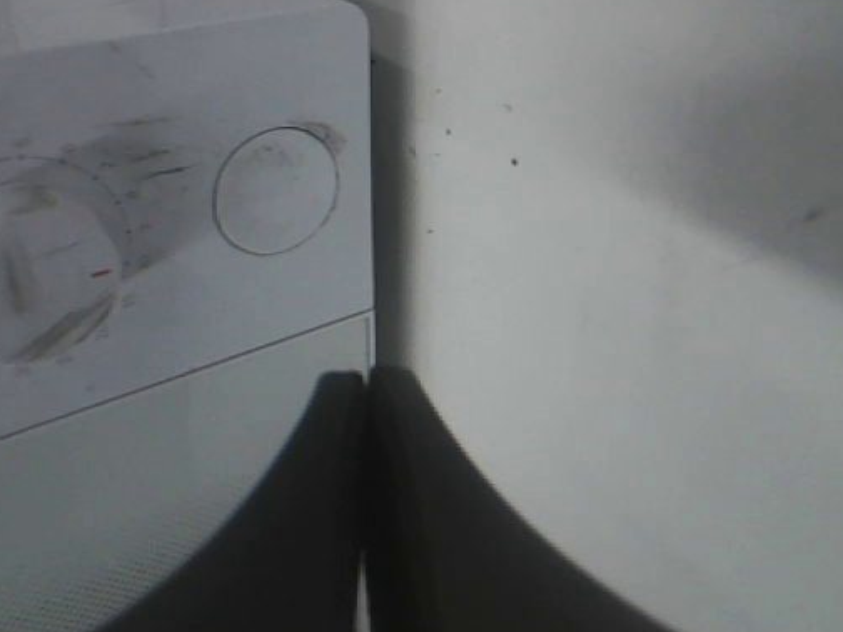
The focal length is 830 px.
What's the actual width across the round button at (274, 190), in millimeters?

35mm

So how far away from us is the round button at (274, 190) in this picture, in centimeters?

21.3cm

